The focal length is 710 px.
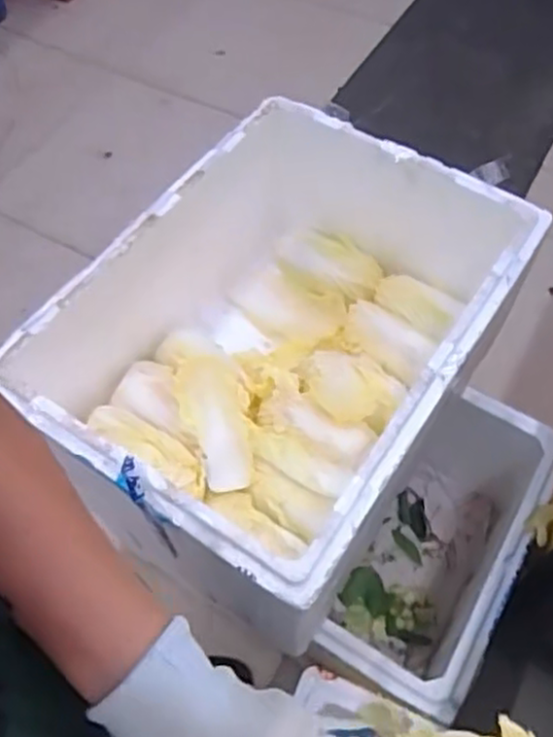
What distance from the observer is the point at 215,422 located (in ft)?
3.119

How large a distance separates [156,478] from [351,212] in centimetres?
55.2

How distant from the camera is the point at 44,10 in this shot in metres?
2.002

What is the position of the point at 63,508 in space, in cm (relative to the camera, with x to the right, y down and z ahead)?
(-10.7, 7.0, 36.6)

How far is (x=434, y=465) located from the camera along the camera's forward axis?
1.279 meters

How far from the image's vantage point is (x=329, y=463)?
940 mm

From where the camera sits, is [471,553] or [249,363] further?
[471,553]

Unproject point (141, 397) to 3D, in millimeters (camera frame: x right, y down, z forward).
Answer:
(-185, 37, 984)

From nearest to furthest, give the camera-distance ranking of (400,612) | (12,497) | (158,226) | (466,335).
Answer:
1. (12,497)
2. (466,335)
3. (158,226)
4. (400,612)

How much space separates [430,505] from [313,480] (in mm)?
452

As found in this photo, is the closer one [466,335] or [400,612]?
[466,335]

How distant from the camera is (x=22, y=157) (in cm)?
181.1

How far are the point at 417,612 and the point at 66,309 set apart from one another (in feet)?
2.578

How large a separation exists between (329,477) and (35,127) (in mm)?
1389

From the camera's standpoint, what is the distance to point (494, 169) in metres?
0.940

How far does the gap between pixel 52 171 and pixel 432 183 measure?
1145mm

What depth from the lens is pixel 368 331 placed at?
105.2cm

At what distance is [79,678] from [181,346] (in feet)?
2.350

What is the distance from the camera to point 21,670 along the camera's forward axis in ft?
1.168

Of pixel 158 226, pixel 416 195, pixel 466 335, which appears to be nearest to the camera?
pixel 466 335

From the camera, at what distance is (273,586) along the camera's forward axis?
685mm

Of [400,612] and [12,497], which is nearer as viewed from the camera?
[12,497]

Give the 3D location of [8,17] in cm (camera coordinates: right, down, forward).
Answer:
(-75.9, -99.3, 194.5)
